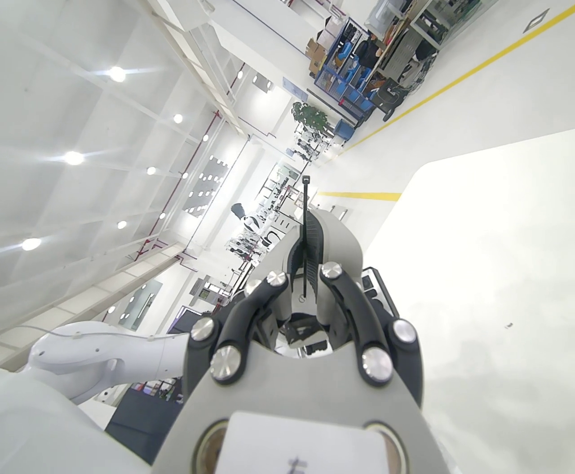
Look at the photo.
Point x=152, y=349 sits 1.4 feet from the camera.
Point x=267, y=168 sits 22.9 feet from the camera.
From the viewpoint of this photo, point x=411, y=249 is 1.9 feet away.
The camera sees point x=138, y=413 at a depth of 10.2 feet.
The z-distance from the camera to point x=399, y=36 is 10.4 feet.
